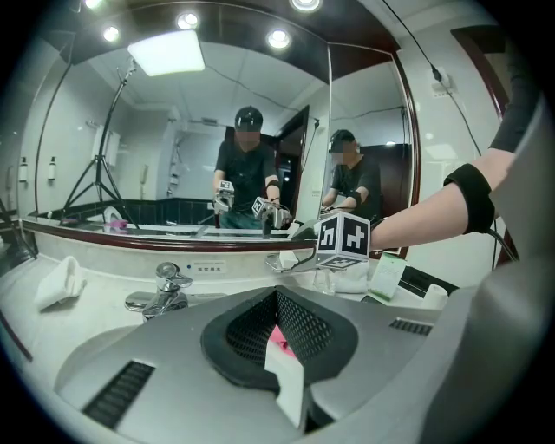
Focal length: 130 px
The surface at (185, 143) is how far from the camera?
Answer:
I'd estimate 1708 mm.
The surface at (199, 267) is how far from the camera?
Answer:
I'd estimate 332 mm.
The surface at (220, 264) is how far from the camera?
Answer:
I'd estimate 354 mm.
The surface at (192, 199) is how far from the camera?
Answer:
I'd estimate 2031 mm.
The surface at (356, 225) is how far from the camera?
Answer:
I'd estimate 181 mm.
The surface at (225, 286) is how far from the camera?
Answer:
I'd estimate 346 mm.
